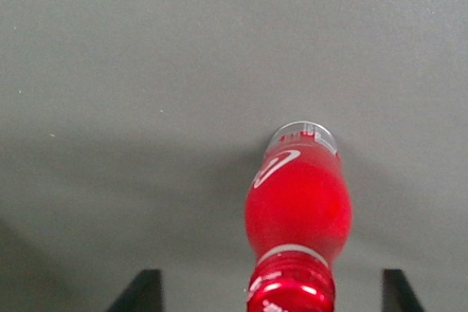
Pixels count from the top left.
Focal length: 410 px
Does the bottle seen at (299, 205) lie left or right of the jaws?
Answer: right
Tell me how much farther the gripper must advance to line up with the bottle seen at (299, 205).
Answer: 0.5 inches
